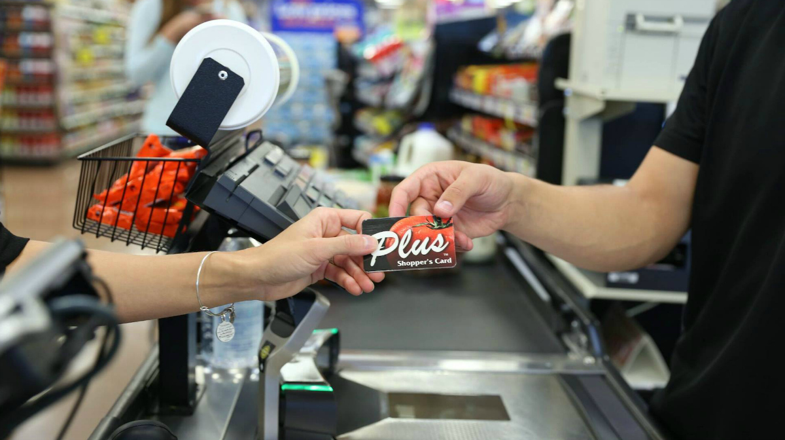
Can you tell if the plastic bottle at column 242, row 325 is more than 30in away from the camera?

yes

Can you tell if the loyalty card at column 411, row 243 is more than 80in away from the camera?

no

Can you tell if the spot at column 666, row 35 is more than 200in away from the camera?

no

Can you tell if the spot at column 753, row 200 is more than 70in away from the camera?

no

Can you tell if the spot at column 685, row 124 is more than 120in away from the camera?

no

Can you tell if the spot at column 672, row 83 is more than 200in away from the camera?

no

